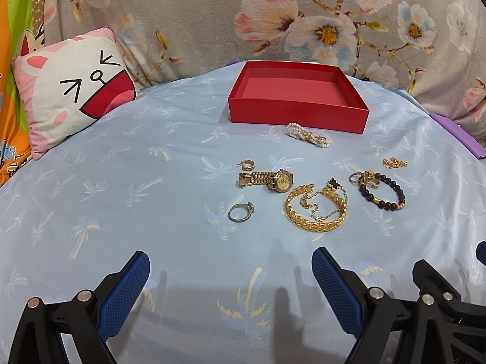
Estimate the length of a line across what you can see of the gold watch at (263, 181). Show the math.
Physical size ≈ 5.7 cm
Opposite edges: (238, 181), (293, 181)
Size in the image = 293 − 238 = 55 px
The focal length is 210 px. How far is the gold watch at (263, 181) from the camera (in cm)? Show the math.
Distance = focal length × physical size ÷ size in the image = 210 × 5.7 ÷ 55 = 21.8 cm
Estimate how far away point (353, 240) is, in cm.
15.8
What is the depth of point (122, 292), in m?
0.076
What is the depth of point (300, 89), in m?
0.431
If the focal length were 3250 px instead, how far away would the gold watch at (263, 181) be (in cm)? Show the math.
Distance = focal length × physical size ÷ size in the image = 3250 × 5.7 ÷ 55 = 336.8 cm
